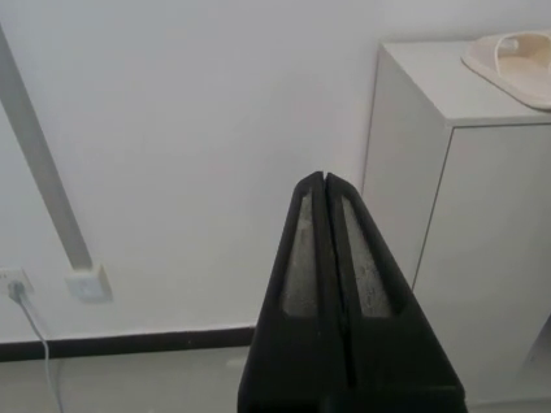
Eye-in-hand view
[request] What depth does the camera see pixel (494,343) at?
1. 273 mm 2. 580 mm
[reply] 2
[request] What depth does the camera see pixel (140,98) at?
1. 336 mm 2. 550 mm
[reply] 2
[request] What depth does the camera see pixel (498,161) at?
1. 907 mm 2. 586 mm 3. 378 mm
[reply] 3
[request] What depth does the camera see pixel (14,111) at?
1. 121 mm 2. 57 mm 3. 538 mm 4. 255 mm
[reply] 3
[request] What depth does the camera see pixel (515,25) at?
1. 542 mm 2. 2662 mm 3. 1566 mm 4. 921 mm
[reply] 1
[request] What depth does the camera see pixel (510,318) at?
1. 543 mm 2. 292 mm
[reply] 1
